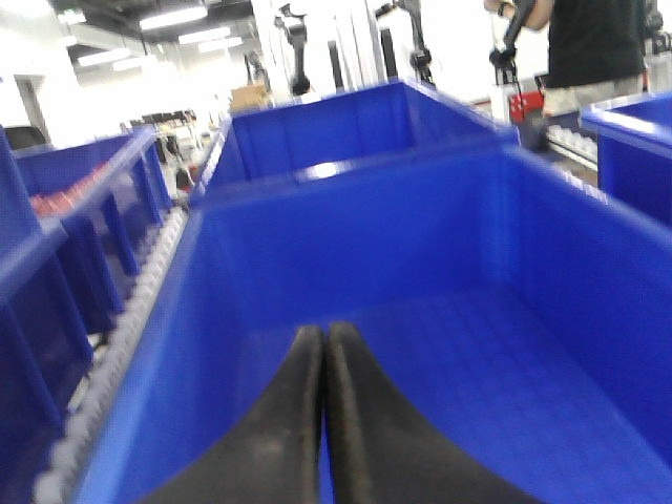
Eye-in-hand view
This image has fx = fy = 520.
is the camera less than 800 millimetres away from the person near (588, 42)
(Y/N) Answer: N.
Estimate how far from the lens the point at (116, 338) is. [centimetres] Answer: Approximately 64 centimetres.
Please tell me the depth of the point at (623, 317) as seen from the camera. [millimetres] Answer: Approximately 366 millimetres.
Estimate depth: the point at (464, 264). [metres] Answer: Approximately 0.57 metres.
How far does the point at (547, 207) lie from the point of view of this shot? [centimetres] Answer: Approximately 45 centimetres.
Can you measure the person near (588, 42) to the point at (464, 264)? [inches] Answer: Approximately 55 inches.
